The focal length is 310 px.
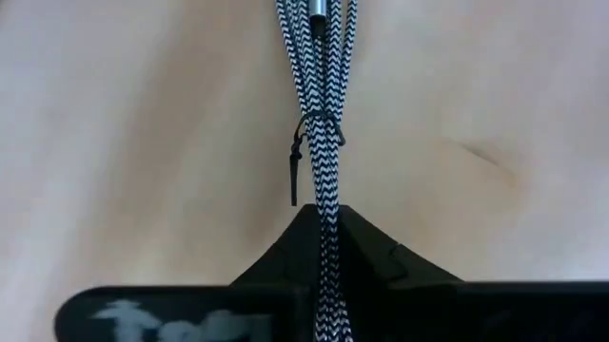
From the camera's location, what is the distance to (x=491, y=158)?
0.125 meters

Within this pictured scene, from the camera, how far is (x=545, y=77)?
126mm

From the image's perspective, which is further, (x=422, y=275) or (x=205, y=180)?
(x=205, y=180)

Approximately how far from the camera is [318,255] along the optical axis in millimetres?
73

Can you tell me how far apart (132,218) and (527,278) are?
0.159m

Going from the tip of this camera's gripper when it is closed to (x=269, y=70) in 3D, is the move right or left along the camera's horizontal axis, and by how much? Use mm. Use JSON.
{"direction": "left", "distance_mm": 24}

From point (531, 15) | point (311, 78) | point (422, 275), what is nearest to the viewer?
point (422, 275)

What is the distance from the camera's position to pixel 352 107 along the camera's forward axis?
12.3cm

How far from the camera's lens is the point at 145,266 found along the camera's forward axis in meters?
0.119

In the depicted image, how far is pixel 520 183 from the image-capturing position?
125 millimetres

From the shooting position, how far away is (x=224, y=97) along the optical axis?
0.121 metres

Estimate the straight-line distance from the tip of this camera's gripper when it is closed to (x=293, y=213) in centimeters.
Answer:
1.9

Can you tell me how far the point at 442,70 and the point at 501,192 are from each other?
55 mm

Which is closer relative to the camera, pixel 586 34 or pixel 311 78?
pixel 311 78

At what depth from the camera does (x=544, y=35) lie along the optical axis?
126 mm

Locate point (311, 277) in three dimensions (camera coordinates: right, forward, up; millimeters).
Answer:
(2, 61, -21)

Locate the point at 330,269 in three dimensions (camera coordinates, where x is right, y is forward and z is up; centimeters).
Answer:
(0.8, 9.2, -3.0)

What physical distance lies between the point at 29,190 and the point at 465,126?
0.568ft

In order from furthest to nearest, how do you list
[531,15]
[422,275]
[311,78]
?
[531,15], [311,78], [422,275]

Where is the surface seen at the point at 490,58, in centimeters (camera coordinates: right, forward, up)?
(7.7, 12.5, 4.5)

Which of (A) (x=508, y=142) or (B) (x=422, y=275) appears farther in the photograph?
(A) (x=508, y=142)

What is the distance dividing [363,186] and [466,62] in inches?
2.61

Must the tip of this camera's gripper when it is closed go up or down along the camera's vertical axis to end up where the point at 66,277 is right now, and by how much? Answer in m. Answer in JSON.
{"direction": "down", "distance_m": 0.024}

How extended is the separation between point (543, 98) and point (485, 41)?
0.110 ft

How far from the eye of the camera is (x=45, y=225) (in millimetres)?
118

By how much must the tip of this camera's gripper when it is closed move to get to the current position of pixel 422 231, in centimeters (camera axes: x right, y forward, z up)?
(3.7, 1.4, -0.6)

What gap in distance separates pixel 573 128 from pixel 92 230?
19.7 cm
